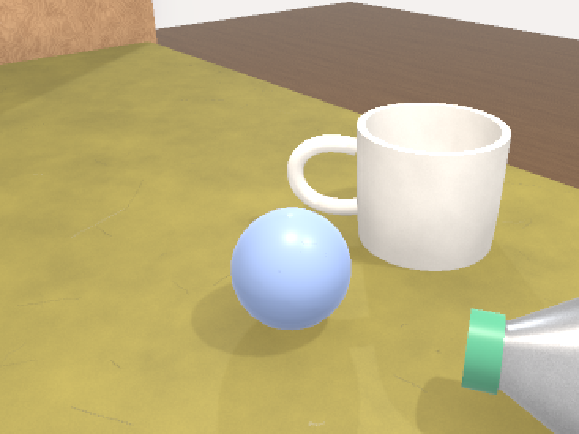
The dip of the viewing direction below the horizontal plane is 29°.
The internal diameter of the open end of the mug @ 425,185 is 3 inches.
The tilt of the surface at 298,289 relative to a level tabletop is 76°.
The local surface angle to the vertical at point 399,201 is 2°.
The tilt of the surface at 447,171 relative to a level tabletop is 89°.
